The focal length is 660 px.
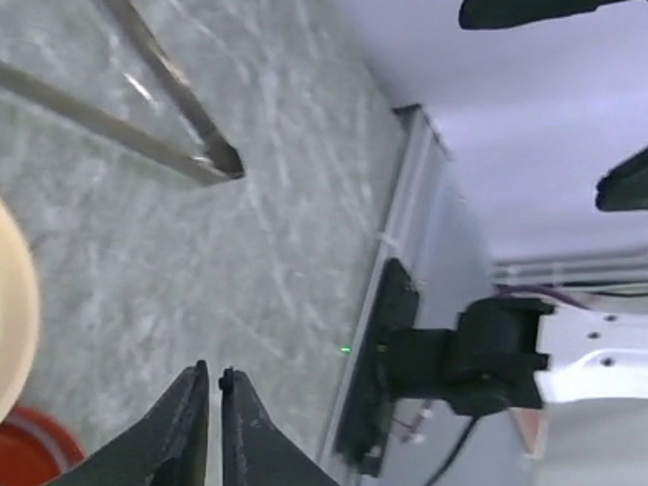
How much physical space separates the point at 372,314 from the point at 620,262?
39.7 cm

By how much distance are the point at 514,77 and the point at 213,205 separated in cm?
38.6

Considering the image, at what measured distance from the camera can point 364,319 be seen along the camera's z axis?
591 mm

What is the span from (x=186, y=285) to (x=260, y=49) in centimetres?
19.9

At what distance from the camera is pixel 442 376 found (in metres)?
0.545

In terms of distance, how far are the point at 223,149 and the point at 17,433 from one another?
0.217 m

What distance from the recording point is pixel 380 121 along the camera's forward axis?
0.664 metres

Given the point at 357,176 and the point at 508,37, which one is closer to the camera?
the point at 357,176

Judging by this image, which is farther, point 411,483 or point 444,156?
point 444,156

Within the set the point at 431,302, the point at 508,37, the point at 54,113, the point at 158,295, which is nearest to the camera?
the point at 54,113

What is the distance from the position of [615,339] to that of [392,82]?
1.201 ft

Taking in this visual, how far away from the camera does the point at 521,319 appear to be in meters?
0.521

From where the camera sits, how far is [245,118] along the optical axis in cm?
47.6

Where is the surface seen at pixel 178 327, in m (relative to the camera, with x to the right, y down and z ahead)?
(-0.090, 0.052, 0.395)

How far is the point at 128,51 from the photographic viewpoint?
1.262ft

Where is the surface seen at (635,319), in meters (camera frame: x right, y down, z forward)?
(0.218, 0.055, 0.488)

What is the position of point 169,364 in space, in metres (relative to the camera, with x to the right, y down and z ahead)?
(-0.093, 0.073, 0.385)

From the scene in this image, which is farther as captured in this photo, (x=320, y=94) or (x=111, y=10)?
(x=320, y=94)

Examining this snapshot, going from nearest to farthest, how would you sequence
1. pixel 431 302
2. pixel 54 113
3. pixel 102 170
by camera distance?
pixel 54 113
pixel 102 170
pixel 431 302

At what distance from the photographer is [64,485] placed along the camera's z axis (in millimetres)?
75

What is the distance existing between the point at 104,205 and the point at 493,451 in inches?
25.92

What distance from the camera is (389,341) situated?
591 millimetres

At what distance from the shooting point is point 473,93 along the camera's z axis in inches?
28.14
